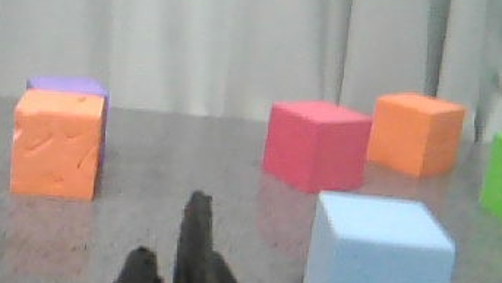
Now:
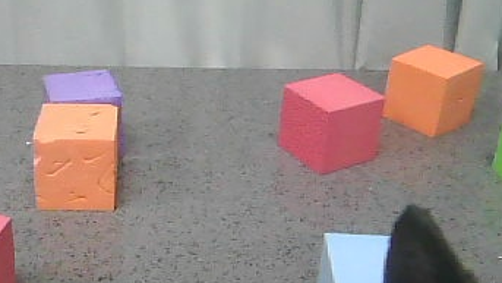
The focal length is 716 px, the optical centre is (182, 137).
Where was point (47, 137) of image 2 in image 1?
[30, 108]
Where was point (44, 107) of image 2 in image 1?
[29, 91]
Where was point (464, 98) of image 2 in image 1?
[448, 142]
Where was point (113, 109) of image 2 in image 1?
[99, 99]
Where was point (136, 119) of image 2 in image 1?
[118, 140]
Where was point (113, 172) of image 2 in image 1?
[95, 158]
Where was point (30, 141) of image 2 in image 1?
[6, 146]
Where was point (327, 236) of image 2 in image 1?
[321, 198]
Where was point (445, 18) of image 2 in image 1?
[425, 82]
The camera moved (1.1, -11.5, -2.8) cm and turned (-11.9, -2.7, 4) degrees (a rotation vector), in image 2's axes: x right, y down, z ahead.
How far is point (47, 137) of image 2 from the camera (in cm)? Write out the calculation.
In image 1: (30, 108)
Lens distortion: small
With the camera's turn undone = (30, 108) rotated by (11.9, 2.7, -4) degrees = (54, -33)
Parallax in y = -33 - 137 = -170 px
Pixels from centre = -33 - 137 = -170 px
Depth = (focal length · move down - pixels from centre · move ahead) / parallax = (716 · (-11.5) - (-170) · (-2.8)) / (-170) = (-8234 - 476) / (-170) = -8710 / (-170) = 51.2 cm
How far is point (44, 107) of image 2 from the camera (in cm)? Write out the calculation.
In image 1: (29, 91)
Lens distortion: small
With the camera's turn undone = (29, 91) rotated by (11.9, 2.7, -4) degrees = (51, -51)
Parallax in y = -51 - 107 = -158 px
Pixels from centre = -51 - 137 = -188 px
Depth = (focal length · move down - pixels from centre · move ahead) / parallax = (716 · (-11.5) - (-188) · (-2.8)) / (-158) = (-8234 - 526.4) / (-158) = -8760.4 / (-158) = 55.4 cm
